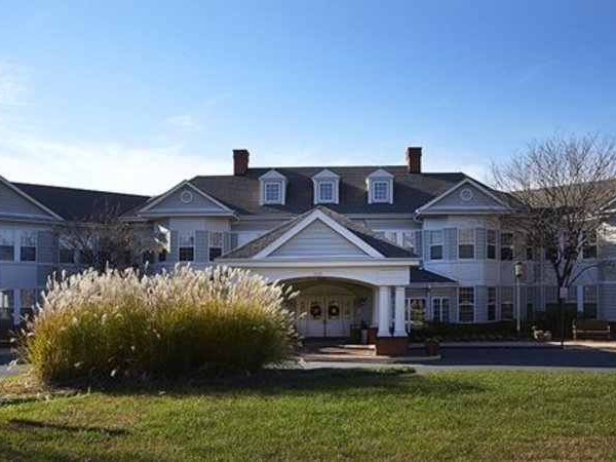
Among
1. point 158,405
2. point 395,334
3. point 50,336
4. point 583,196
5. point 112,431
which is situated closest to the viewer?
point 112,431

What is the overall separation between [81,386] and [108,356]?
733 millimetres

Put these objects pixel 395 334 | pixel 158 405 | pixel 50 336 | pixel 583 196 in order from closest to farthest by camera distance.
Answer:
pixel 158 405 < pixel 50 336 < pixel 395 334 < pixel 583 196

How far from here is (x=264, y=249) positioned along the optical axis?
92.4 feet

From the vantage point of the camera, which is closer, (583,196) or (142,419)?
(142,419)

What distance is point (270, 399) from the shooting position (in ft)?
40.0

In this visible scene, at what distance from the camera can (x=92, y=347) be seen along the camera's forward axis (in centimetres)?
1462

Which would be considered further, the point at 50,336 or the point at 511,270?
the point at 511,270

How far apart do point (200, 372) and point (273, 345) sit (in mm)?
1600

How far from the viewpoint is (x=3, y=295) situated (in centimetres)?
3824

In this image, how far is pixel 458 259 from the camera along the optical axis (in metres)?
38.8

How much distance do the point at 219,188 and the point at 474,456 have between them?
3549cm

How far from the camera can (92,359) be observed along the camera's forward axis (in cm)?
1462

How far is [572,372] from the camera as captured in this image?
57.9ft

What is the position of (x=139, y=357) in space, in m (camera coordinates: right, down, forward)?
(-3.10, 2.33, 14.74)

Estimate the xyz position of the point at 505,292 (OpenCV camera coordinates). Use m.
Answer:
(10.04, 3.10, 40.36)

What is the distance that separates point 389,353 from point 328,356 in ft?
7.20

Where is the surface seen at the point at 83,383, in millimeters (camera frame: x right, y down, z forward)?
(-4010, 2727, 14391)

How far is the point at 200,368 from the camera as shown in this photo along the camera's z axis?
15187 mm

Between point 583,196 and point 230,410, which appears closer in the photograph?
point 230,410

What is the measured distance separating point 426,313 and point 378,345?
11.9m

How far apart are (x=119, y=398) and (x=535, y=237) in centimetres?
2841

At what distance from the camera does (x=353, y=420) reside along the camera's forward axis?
33.5ft
